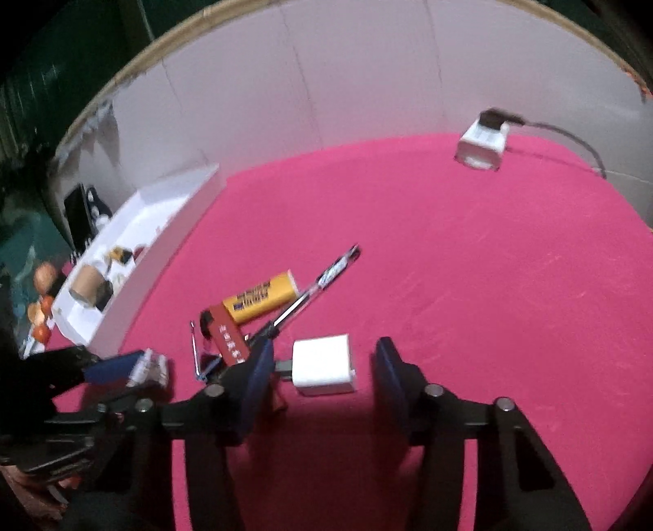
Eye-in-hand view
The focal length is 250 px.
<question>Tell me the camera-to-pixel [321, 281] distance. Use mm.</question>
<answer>174</answer>
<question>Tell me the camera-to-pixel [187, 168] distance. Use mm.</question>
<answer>370</answer>
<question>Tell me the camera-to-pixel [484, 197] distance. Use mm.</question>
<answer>199</answer>
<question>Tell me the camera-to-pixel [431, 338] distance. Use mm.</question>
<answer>134</answer>
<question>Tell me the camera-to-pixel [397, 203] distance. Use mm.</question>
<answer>221</answer>
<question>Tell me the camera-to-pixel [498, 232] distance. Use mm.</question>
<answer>169</answer>
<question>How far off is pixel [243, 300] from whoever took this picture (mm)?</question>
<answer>173</answer>
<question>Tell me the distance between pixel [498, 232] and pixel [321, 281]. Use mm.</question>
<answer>150</answer>
